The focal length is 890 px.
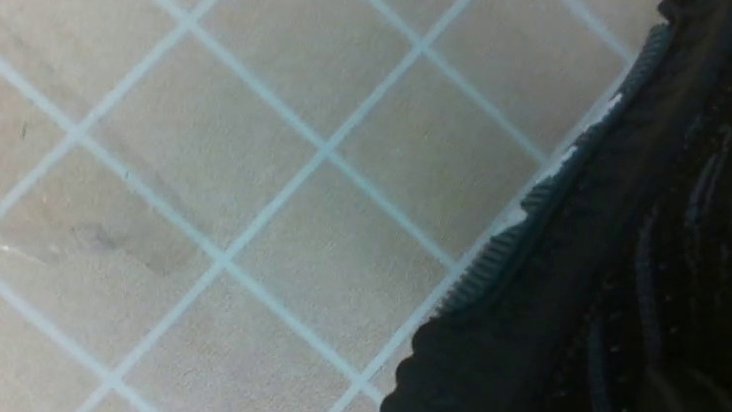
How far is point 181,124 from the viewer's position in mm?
225

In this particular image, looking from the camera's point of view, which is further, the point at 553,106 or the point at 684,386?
the point at 553,106

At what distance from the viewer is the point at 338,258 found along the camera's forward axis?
0.231m

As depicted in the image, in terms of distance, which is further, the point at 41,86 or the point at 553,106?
the point at 553,106

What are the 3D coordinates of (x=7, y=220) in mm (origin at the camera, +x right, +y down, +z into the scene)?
(-87, 4, 214)

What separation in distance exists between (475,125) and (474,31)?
26 millimetres

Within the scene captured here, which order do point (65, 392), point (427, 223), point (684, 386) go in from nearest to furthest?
point (684, 386) → point (65, 392) → point (427, 223)

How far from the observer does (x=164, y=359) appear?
220mm

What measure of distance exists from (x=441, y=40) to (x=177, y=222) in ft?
0.282

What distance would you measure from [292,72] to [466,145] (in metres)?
0.051

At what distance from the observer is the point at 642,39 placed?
25.4 cm

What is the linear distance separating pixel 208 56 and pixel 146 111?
21 mm

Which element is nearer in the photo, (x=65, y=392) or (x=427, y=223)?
(x=65, y=392)

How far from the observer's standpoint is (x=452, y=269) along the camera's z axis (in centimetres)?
23.8

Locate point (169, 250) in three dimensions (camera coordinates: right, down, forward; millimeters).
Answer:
(-49, 11, 222)

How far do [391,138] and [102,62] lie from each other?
3.00 inches

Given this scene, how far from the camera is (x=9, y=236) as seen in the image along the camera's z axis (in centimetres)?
21.4

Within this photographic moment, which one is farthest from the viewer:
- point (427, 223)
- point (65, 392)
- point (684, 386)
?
point (427, 223)

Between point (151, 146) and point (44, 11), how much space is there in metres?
0.042

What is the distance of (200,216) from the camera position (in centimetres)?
22.4

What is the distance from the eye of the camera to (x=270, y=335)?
0.226 m

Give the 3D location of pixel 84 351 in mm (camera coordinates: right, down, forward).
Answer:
(-68, 35, 216)

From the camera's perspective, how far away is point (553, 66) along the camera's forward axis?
248mm
